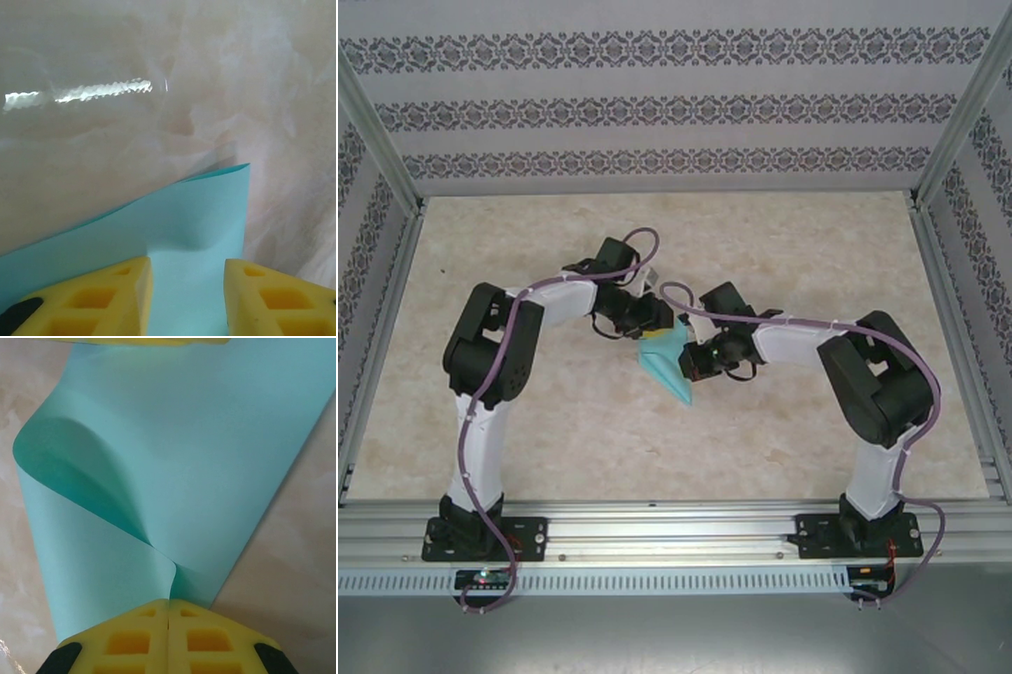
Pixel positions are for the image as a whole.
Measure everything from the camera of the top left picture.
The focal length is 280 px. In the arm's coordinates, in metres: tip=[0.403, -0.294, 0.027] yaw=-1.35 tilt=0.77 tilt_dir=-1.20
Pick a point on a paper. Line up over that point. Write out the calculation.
Paper: pixel (175, 224)
Spot straight below the gripper: (173, 260)
Error right in the picture ~ 0.002 m
Error up in the picture ~ 0.014 m
Picture right, in the arm's axes = (cos(yaw), sin(yaw)) = (cos(-1.35), sin(-1.35)) = (0.219, -0.976)
Picture up, in the arm's axes = (-sin(yaw), cos(yaw)) = (0.976, 0.219)
Move = error right * picture right + error up * picture up = 0.002 * (0.219, -0.976) + 0.014 * (0.976, 0.219) = (0.014, 0.001) m
Target = tip + move = (0.403, -0.294) + (0.014, 0.001) = (0.417, -0.293) m
Length of the move = sqrt(0.014**2 + 0.001**2) = 0.014 m
Lined up before the move (within 0.02 m)? 0.014 < 0.02, so yes
